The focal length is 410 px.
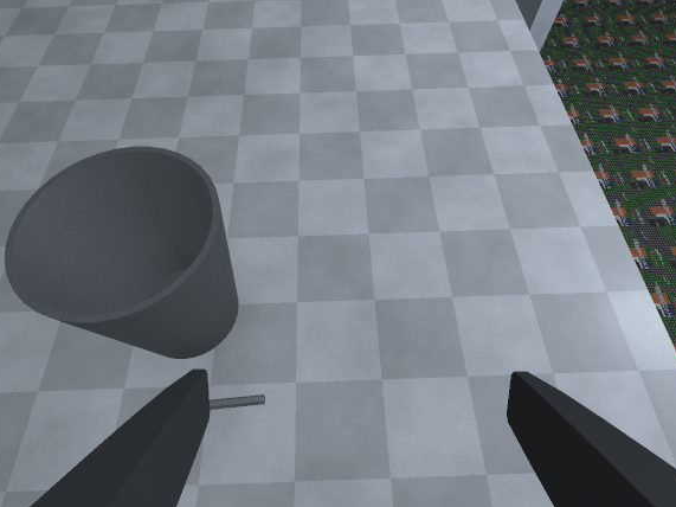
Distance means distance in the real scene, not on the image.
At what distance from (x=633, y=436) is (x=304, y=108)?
1.039ft

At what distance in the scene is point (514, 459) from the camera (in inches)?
8.60

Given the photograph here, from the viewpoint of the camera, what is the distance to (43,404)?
232mm

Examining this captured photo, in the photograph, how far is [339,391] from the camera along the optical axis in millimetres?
235

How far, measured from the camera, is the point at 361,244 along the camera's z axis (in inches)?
11.11

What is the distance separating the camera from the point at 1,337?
0.823 ft

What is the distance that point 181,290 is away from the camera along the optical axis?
0.162 meters

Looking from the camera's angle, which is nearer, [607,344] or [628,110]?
[607,344]

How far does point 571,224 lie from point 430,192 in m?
0.100

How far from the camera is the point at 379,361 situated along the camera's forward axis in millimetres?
243

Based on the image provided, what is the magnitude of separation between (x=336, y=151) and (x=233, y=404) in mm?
200

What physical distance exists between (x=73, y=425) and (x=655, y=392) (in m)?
0.325

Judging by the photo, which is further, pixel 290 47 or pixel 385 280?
pixel 290 47

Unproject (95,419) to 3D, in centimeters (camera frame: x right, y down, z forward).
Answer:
(-13.5, 9.2, 22.8)

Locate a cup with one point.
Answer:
(128, 252)

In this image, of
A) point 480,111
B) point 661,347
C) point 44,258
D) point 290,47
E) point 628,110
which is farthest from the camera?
point 628,110

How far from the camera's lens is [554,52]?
1809 millimetres

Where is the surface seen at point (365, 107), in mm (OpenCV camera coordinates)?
(23, -126, 349)
